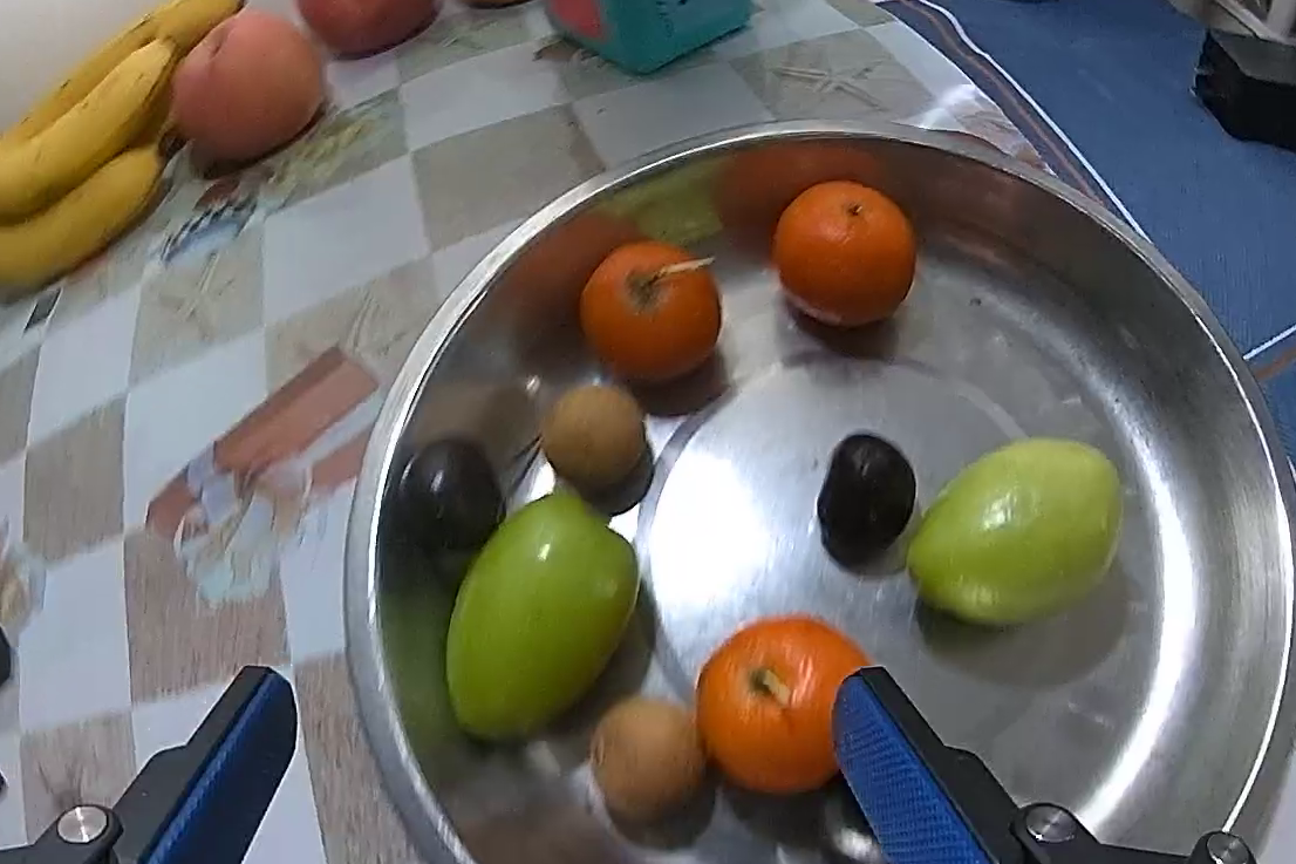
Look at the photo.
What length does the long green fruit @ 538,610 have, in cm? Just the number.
5.5
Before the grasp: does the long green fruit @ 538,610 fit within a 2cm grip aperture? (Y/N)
N
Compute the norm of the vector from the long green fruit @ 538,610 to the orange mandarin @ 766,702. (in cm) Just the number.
4.9
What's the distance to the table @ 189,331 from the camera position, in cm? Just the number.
25.2
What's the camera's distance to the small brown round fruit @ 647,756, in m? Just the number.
0.137
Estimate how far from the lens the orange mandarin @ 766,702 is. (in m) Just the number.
0.127
